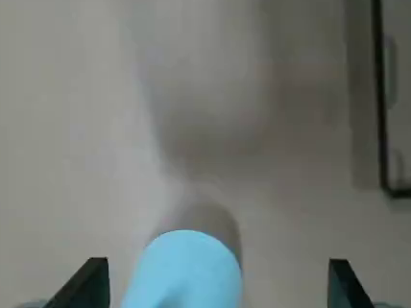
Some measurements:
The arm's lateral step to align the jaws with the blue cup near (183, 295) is 0.02 m to the left.
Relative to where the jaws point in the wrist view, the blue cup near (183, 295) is 0.04 m down.
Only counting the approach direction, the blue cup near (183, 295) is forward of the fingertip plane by 0.04 m.
